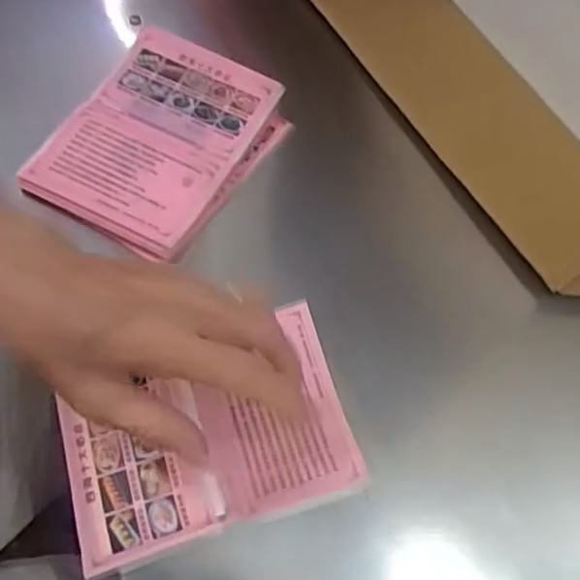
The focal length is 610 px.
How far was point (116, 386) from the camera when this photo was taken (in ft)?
0.92

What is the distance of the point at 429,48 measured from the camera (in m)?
0.52

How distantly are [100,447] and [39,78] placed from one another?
38.7cm

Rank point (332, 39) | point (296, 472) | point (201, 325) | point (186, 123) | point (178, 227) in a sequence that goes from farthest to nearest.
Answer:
point (332, 39) > point (186, 123) > point (178, 227) > point (296, 472) > point (201, 325)

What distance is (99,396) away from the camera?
0.908 ft

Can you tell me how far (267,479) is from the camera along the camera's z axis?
0.36 metres

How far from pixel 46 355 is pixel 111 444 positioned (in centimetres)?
9.7

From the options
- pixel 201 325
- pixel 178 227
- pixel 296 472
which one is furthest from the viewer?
pixel 178 227

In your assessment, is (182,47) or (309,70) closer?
(182,47)

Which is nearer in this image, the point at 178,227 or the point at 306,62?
the point at 178,227

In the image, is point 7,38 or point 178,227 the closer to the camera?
point 178,227

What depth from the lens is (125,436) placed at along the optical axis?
0.34 m

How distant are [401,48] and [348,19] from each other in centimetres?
5.2

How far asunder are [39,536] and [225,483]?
0.30m

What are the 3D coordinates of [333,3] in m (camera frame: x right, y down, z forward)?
(0.037, -0.249, 0.530)

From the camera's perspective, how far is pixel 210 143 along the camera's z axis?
442 millimetres

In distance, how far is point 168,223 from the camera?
0.41 metres

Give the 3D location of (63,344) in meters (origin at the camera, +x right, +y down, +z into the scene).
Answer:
(-0.098, 0.024, 0.263)

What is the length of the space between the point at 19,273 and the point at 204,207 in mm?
172

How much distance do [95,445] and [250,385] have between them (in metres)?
0.13

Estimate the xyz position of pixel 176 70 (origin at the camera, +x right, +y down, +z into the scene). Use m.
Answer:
(-0.087, -0.167, 0.464)

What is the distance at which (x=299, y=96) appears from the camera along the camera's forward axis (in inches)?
22.96

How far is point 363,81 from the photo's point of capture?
53.0cm
